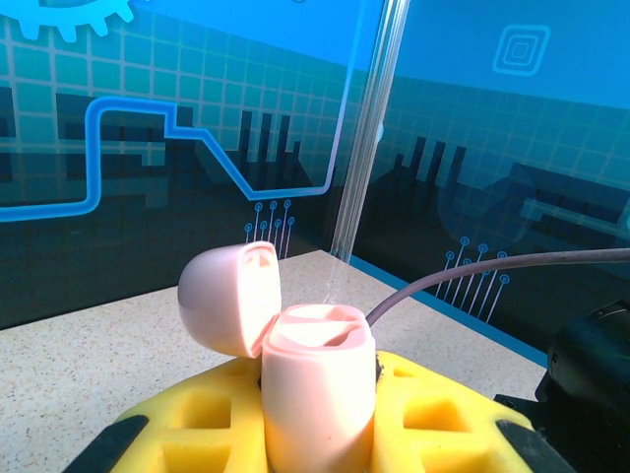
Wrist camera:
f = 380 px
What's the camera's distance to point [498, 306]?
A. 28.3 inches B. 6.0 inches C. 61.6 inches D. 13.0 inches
A
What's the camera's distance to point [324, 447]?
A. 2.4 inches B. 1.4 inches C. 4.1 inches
A
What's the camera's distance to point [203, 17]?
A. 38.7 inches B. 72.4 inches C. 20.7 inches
C
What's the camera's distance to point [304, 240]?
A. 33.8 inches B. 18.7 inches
A
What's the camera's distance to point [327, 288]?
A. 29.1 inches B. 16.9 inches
A
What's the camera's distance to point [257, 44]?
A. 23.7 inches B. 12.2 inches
A
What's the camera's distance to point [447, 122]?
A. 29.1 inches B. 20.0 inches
A
